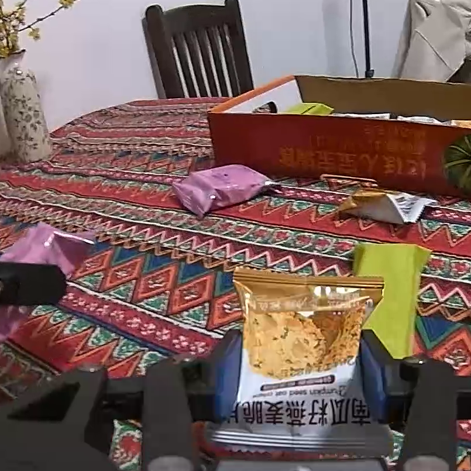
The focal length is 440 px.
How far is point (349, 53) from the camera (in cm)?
191.1
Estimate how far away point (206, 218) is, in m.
0.38
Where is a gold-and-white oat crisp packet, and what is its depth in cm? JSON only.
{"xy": [303, 342], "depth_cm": 13.2}
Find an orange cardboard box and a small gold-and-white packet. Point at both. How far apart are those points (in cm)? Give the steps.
Orange cardboard box: pixel (358, 155), depth ≈ 40.2 cm
Small gold-and-white packet: pixel (382, 203), depth ≈ 34.4 cm
Difference across the image ≈ 5.1 cm
Depth difference = 40.2 − 34.4 = 5.8 cm
Total distance = √(difference across the image² + depth difference²) = √(5.1² + 5.8²) = 7.7 cm
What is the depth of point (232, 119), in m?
0.44
